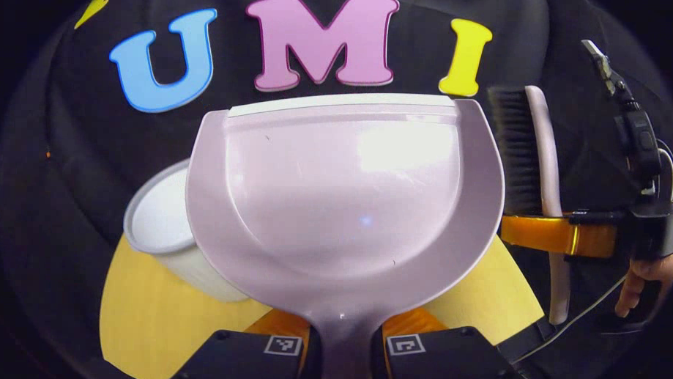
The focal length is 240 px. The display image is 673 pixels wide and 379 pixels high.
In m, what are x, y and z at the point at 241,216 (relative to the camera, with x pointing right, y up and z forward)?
(-0.062, -0.020, 0.142)

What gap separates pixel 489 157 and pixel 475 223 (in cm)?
4.6

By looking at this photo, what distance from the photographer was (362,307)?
9.8 cm

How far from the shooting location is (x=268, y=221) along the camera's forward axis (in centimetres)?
14.1

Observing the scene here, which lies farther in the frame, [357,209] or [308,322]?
[357,209]

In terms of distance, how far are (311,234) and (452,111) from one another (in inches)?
5.13

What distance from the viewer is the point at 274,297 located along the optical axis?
4.08 inches

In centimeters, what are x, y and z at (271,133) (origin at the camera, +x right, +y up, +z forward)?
(-4.2, 4.1, 14.2)

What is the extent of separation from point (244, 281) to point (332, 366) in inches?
2.61

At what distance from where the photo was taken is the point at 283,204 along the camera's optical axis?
14.2cm

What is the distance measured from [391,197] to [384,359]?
0.332ft

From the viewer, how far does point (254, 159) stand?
5.66 inches

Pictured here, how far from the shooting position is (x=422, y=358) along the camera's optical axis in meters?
0.054

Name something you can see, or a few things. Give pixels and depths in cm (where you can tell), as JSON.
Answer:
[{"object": "yellow desktop", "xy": [153, 309]}, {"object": "broom", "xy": [537, 170]}, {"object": "white garbage bin", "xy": [164, 221]}, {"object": "pale pink dustpan", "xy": [343, 199], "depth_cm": 14.0}]

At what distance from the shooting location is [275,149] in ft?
0.469

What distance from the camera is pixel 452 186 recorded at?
136 millimetres
